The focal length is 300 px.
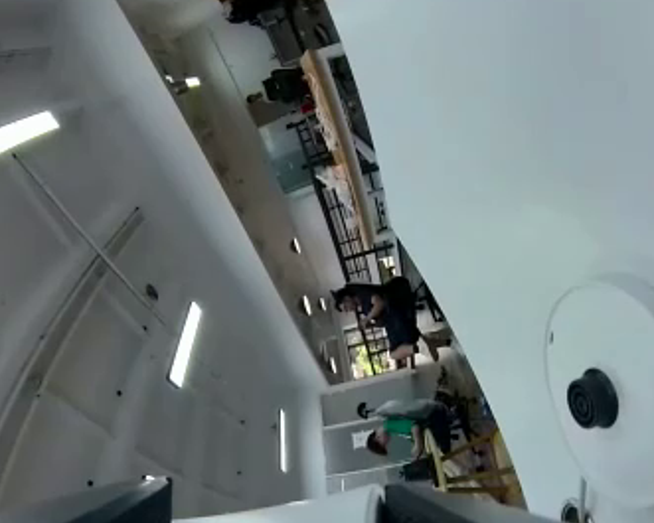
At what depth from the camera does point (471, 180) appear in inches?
11.81

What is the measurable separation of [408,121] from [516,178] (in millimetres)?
237

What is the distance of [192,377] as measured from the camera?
3732 mm

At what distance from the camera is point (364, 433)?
17.143ft

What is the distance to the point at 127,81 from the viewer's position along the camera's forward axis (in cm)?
288.6

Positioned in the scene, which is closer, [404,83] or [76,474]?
[404,83]

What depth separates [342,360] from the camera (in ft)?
19.871

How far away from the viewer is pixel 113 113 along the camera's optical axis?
9.905ft

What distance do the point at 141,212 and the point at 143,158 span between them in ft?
2.372

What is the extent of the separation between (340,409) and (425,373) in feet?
6.218

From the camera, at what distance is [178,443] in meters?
2.931

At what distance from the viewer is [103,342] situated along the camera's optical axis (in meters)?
2.442

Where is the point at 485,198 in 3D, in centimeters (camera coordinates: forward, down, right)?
(28.3, -6.4, 14.9)

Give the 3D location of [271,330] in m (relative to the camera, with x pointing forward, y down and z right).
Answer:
(5.200, 1.221, -0.981)

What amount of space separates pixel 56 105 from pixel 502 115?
4.258m

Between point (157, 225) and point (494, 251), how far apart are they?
4402 millimetres

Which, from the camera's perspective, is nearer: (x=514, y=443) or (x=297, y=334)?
(x=514, y=443)

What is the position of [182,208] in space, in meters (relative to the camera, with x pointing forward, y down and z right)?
(3.804, -0.788, -1.889)

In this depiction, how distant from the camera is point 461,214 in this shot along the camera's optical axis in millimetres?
351

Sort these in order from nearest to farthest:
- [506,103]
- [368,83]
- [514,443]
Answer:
[506,103] → [514,443] → [368,83]

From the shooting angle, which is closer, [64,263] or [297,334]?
[64,263]

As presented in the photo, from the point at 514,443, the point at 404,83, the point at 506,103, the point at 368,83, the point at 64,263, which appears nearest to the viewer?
the point at 506,103

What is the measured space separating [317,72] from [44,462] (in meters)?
3.079
